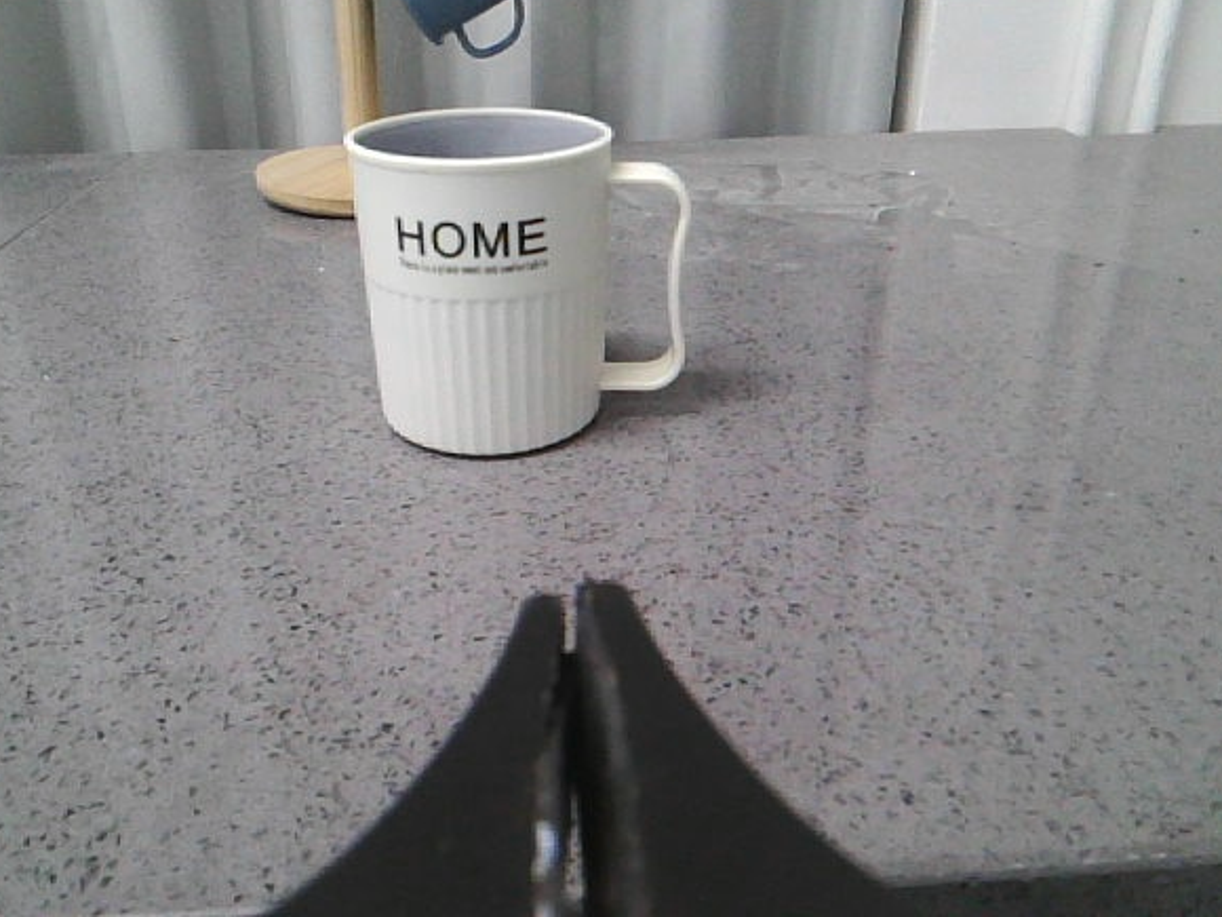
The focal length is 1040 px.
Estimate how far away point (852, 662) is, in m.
0.244
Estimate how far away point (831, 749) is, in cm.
22.0
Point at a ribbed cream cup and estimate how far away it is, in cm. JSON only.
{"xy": [496, 285], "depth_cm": 30.6}
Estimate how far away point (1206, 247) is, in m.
0.524
